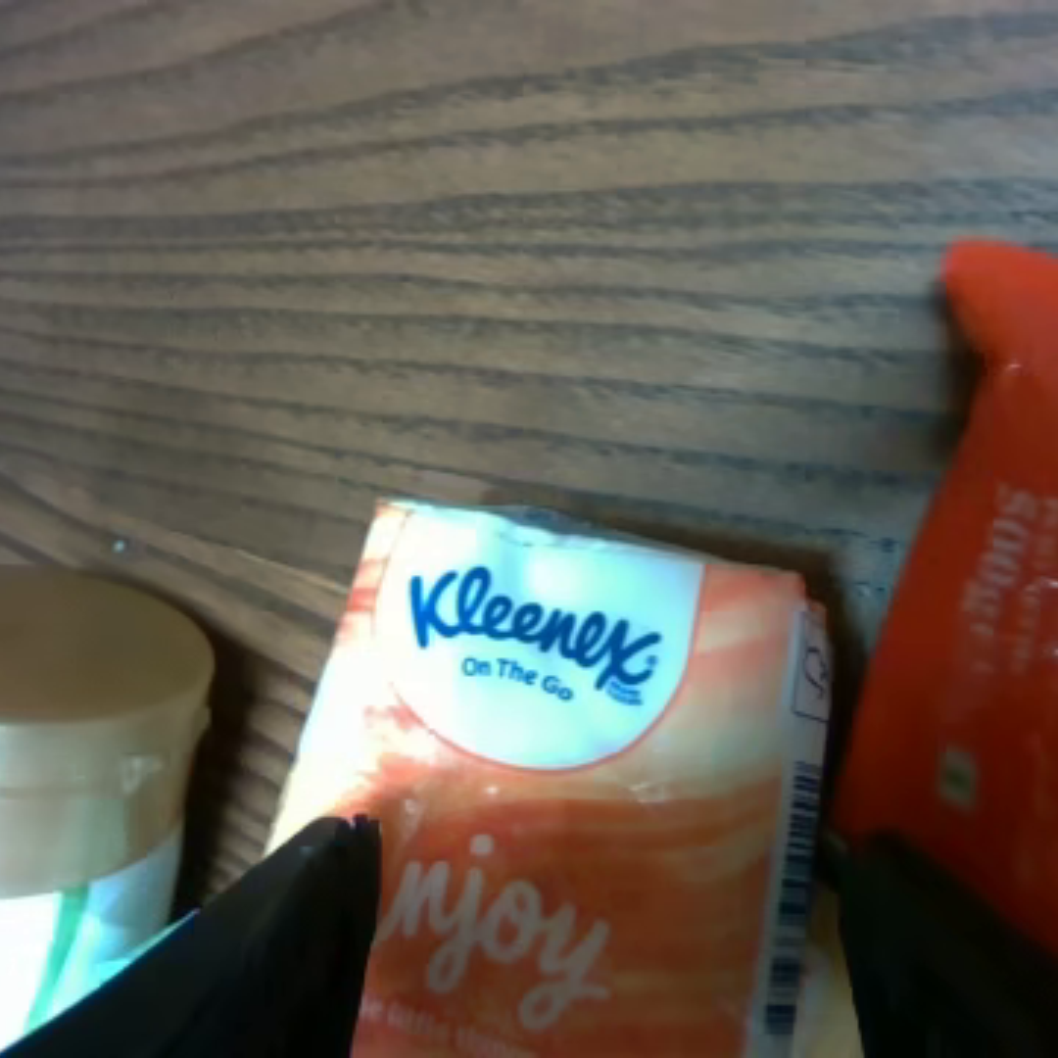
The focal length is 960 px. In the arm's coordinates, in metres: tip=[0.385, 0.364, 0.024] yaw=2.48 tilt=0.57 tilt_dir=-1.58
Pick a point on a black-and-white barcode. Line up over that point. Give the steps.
Black-and-white barcode: pixel (803, 803)
Where the gripper would land: (606, 874)
Error right in the image ≈ 0.018 m
Error up in the image ≈ 0.008 m
Image right, in the arm's axes = (cos(yaw), sin(yaw)) = (cos(2.48), sin(2.48)) = (-0.789, 0.614)
Image up, in the arm's axes = (-sin(yaw), cos(yaw)) = (-0.614, -0.789)
Move = error right × image right + error up × image up = 0.018 × (-0.789, 0.614) + 0.008 × (-0.614, -0.789) = (-0.019, 0.005) m
Goal = tip + move = (0.385, 0.364) + (-0.019, 0.005) = (0.366, 0.369) m
Length of the move = √((-0.019)² + 0.005²) = 0.01965 m
Lined up to begin with (within 0.02 m)? 0.01965 < 0.02, so yes
